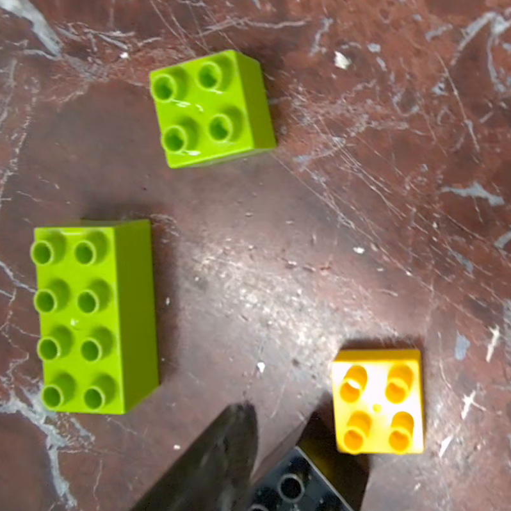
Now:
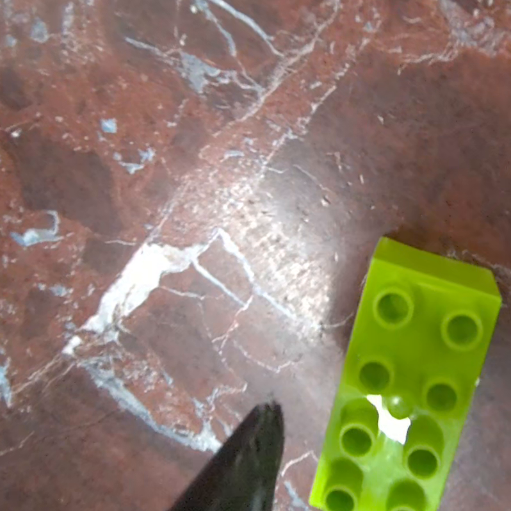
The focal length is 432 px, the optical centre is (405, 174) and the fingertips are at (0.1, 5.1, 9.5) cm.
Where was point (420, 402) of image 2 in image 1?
[76, 310]
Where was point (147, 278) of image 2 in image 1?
out of view
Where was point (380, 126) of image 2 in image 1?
[58, 148]
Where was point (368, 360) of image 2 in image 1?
[40, 293]
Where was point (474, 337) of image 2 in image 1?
[92, 255]
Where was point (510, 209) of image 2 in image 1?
[148, 173]
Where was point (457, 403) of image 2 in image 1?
[98, 304]
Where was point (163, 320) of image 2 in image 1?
out of view
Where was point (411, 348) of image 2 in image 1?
[59, 276]
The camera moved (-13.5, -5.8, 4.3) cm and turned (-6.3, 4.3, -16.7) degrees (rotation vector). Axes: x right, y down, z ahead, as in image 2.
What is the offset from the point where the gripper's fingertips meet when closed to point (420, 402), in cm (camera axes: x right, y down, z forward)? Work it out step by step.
Same point in image 1: (76, 310)
Lens distortion: small
Without the rotation = (76, 310) rotated by (6.3, -4.3, 16.7) degrees = (8, 158)
Parallax in x = 8 - 420 = -412 px
Pixels from centre = 8 - 405 = -397 px
Depth = (focal length × move right - pixels from centre × move ahead) / parallax = (432 × (-13.5) - (-397) × 4.3) / (-412) = (-5832 - (-1707.1)) / (-412) = -4124.9 / (-412) = 10.0 cm
Right of the camera ≈ 0.3 cm
Down from the camera ≈ 4.9 cm
Offset = (right, down, depth) - fingertips = (0.3, 4.9, 10.0) - (0.1, 5.1, 9.5) = (0.2, -0.2, 0.5) cm
Between the fingers? yes
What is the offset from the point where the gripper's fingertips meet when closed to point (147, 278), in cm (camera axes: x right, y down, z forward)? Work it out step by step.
Same point in image 1: out of view, so can't triangulate
Depth by eye ≈ 12.6 cm
Right of the camera ≈ -7.5 cm
Down from the camera ≈ 2.8 cm
Offset = (right, down, depth) - fingertips = (-7.5, 2.8, 12.6) - (0.1, 5.1, 9.5) = (-7.6, -2.3, 3.1) cm
Between the fingers? no
